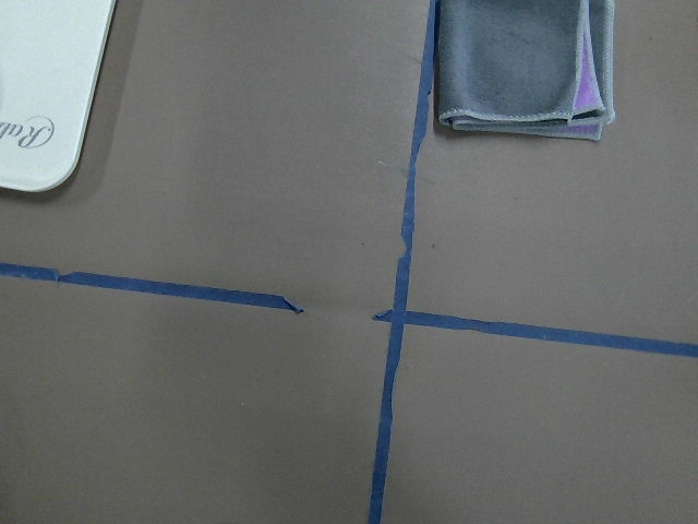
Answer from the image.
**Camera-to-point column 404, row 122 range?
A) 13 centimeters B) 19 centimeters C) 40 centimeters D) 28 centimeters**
C

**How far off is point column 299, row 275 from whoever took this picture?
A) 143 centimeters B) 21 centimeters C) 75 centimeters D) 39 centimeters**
D

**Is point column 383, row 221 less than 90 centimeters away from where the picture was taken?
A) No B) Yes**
B

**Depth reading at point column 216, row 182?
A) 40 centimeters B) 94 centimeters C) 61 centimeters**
A

